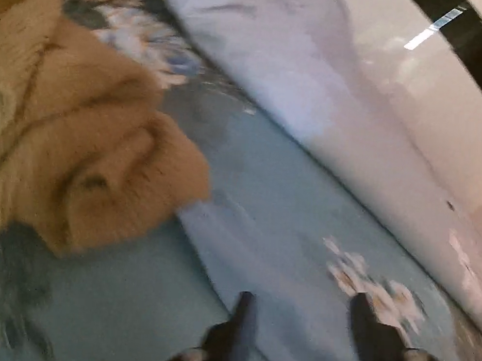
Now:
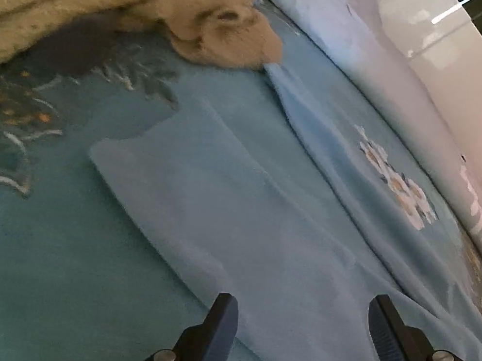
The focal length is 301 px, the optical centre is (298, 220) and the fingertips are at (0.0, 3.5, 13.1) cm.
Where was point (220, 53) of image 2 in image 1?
[98, 235]
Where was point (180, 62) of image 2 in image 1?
[52, 263]
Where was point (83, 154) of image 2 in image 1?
out of view
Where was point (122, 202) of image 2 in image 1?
out of view
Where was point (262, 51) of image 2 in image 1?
[173, 193]
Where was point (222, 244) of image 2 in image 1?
out of view
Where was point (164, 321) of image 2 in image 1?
out of view
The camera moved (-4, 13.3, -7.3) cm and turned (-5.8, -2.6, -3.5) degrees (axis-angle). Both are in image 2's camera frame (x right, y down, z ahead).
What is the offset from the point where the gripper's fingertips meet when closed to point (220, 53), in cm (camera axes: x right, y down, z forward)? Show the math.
Same point in image 1: (98, 235)
Lens distortion: too large to triangulate
Depth ≈ 22.9 cm
Right of the camera ≈ -6.9 cm
Down from the camera ≈ -14.8 cm
Offset = (right, down, depth) − fingertips = (-6.9, -14.8, 22.9) − (0.0, 3.5, 13.1) = (-6.9, -18.3, 9.8) cm
Between the fingers? no
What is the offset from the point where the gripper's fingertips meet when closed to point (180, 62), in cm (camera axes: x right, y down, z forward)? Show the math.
Same point in image 1: (52, 263)
Lens distortion: too large to triangulate
Depth ≈ 21.2 cm
Right of the camera ≈ -9.9 cm
Down from the camera ≈ -13.2 cm
Offset = (right, down, depth) − fingertips = (-9.9, -13.2, 21.2) − (0.0, 3.5, 13.1) = (-9.9, -16.7, 8.1) cm
Between the fingers? no
